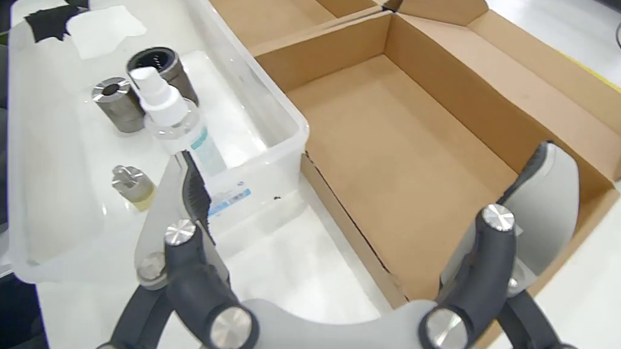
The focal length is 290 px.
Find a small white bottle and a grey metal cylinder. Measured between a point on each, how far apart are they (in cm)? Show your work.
Small white bottle: pixel (173, 118), depth ≈ 21.5 cm
Grey metal cylinder: pixel (114, 94), depth ≈ 29.5 cm
Difference in the image plane ≈ 11.9 cm
Depth difference = 29.5 - 21.5 = 8.0 cm
Total distance = √(difference in the image plane² + depth difference²) = √(11.9² + 8.0²) = 14.3 cm
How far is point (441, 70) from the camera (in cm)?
37.1
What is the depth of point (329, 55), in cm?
38.4
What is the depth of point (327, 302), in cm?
24.2
